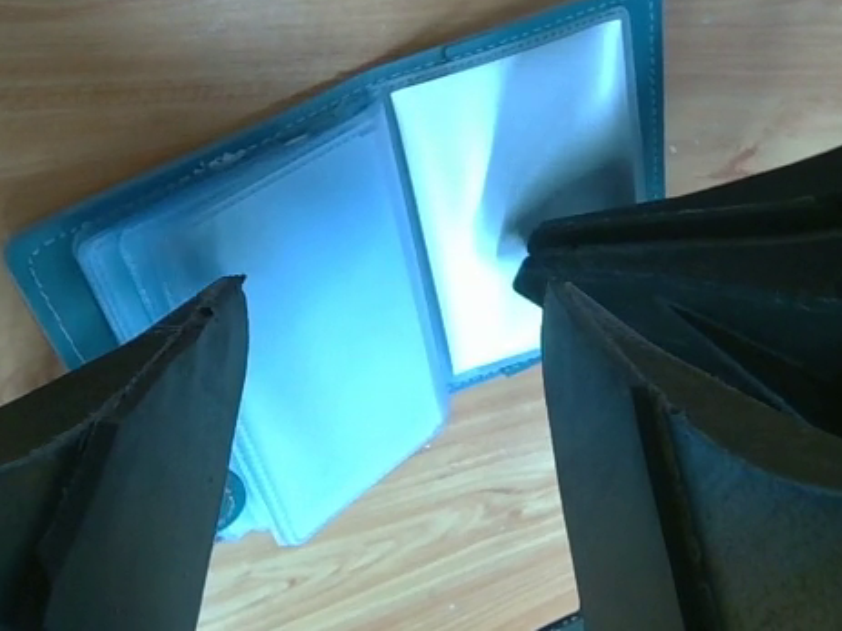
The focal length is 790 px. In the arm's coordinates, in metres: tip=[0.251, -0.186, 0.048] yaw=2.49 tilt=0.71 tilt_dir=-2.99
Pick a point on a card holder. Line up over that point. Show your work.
Card holder: at (366, 202)
Spot straight below the gripper: (330, 241)
Error right in the picture ≈ 0.009 m
Error up in the picture ≈ 0.006 m
Picture right, in the arm's axes = (cos(yaw), sin(yaw)) = (cos(2.49), sin(2.49)) = (-0.795, 0.606)
Picture up, in the arm's axes = (-sin(yaw), cos(yaw)) = (-0.606, -0.795)
Move = error right × picture right + error up × picture up = 0.009 × (-0.795, 0.606) + 0.006 × (-0.606, -0.795) = (-0.011, 0.001) m
Target = tip + move = (0.251, -0.186) + (-0.011, 0.001) = (0.240, -0.185) m
Length of the move = √((-0.011)² + 0.001²) = 0.011 m
Already lined up (within 0.02 m)? 0.011 < 0.02, so yes
